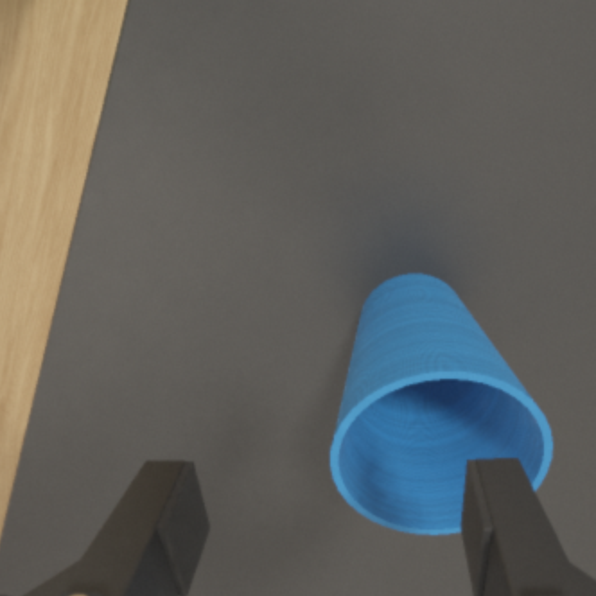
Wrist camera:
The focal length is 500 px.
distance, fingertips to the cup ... 15.0 centimeters.
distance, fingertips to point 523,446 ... 11.8 centimeters.
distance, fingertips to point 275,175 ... 17.4 centimeters.
